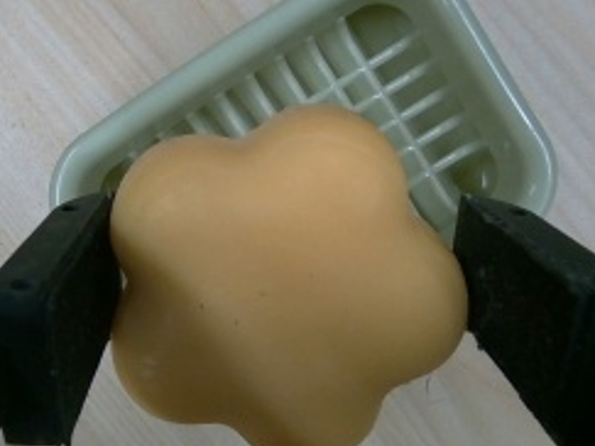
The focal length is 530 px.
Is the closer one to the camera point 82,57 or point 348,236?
point 348,236

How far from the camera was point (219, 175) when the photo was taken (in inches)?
2.82

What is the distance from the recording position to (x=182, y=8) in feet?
0.53

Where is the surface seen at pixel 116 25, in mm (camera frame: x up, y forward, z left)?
(63, 162, 58)

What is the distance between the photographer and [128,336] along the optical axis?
3.04 inches

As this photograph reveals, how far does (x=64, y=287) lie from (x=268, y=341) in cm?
2.8

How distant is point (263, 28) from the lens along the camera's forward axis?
134mm

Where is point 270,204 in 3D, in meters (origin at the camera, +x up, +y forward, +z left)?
(0.002, 0.071, 0.004)

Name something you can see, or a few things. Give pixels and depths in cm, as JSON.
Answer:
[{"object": "orange flower-shaped soap", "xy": [285, 295], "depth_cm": 7.3}, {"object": "pale green slatted soap dish", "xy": [493, 96], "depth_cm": 14.2}]

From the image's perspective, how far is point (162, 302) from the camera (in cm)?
7.3

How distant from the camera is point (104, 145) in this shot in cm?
13.6

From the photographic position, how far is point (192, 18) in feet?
0.53

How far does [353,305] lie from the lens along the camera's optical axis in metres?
0.07

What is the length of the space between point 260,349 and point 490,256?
0.04 metres

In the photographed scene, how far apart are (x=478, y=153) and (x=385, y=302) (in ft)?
0.31
